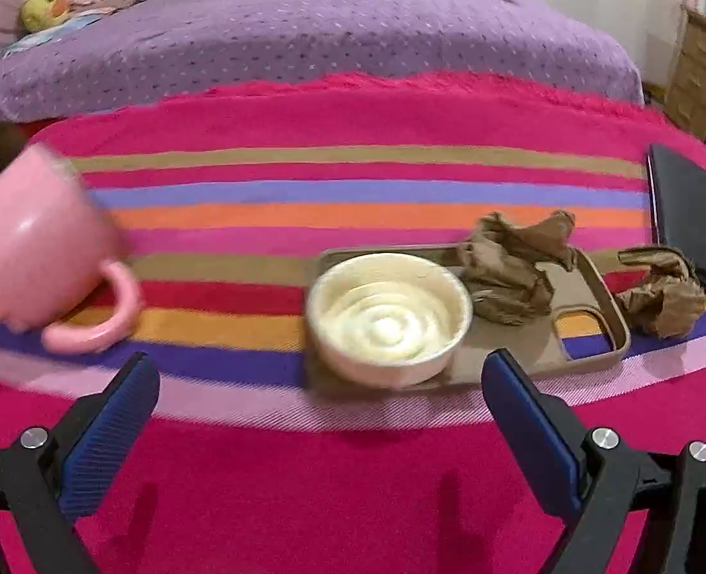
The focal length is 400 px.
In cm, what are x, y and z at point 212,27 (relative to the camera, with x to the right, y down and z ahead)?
(-30.7, -57.6, 70.6)

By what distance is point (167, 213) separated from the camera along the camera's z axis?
8.04 inches

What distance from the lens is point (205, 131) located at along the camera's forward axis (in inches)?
9.79

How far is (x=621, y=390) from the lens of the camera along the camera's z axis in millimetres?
143

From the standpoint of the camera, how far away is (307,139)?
0.802ft

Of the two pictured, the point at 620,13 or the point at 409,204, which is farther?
the point at 620,13

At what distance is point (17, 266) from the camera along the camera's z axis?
119 mm

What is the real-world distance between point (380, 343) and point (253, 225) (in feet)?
0.327

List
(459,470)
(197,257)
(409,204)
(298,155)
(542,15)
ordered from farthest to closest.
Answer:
(542,15) → (298,155) → (409,204) → (197,257) → (459,470)

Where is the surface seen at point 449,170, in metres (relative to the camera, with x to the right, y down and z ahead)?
(0.060, -0.070, 0.231)

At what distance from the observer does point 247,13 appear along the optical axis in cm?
77.2

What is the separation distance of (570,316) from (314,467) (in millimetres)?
135

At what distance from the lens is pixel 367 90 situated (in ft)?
0.892

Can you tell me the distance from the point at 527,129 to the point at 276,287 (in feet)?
0.715

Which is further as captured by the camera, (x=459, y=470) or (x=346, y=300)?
(x=346, y=300)

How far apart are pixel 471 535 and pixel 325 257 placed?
13.6 cm

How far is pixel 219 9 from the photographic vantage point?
845 millimetres

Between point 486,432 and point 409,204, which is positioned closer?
point 486,432

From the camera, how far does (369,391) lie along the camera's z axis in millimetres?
148

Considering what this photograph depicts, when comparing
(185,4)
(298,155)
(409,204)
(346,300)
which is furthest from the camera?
(185,4)

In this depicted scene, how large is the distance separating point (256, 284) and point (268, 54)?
0.738m

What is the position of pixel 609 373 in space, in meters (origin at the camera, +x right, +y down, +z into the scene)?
(0.116, 0.042, 0.150)

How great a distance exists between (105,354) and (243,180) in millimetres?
126
